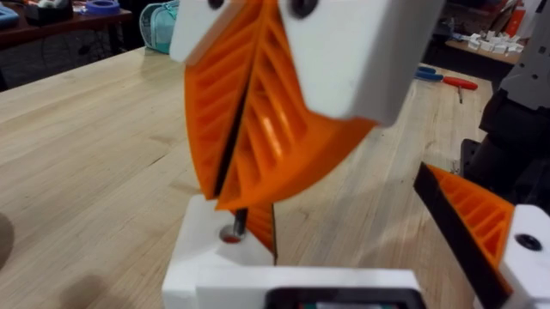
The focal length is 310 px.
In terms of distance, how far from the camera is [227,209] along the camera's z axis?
130 millimetres

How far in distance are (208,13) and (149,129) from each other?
373 mm

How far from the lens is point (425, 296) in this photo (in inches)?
11.86

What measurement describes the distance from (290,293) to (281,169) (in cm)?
4.9

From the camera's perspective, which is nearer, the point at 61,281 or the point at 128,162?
the point at 61,281

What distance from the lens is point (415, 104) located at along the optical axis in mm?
647

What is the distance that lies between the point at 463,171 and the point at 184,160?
0.387 m

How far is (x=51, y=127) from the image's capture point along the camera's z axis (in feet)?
1.462

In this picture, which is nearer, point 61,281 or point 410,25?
point 410,25

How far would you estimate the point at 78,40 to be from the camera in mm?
2602

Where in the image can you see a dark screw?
(239, 220)

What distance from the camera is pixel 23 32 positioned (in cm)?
118.6

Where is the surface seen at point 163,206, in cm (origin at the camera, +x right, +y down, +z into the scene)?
(-12.3, 5.5, 35.5)

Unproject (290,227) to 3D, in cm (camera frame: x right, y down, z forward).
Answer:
(2.0, 7.9, 35.1)

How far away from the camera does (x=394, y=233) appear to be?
1.185ft

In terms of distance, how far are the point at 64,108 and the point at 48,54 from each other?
8.239 feet

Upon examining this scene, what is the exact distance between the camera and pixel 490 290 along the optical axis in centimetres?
9.0

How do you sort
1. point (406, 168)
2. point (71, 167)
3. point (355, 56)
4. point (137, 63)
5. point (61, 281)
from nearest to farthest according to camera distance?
point (355, 56) → point (61, 281) → point (71, 167) → point (406, 168) → point (137, 63)
